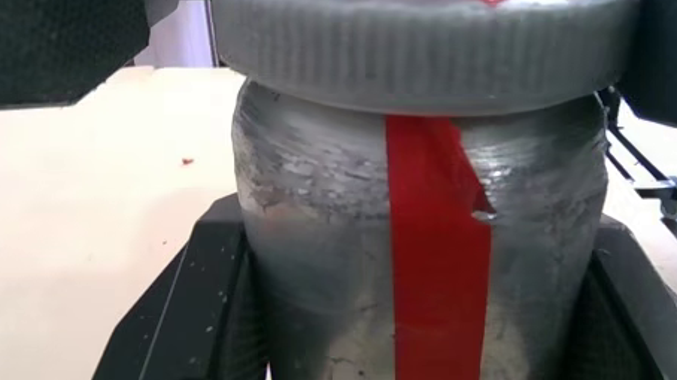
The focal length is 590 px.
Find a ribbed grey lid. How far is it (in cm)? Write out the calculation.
Position in the image: (577, 49)
Opposite edges: (214, 19), (631, 31)
Apparent size = sqrt((631 - 214)^2 + (31 - 19)^2) = 417 px
True size ≈ 4.3 cm
Depth = focal length * true size / apparent size = 590 * 4.3 / 417 = 6.1 cm
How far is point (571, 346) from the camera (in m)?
0.074
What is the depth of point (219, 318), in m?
0.063
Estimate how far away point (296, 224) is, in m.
0.063
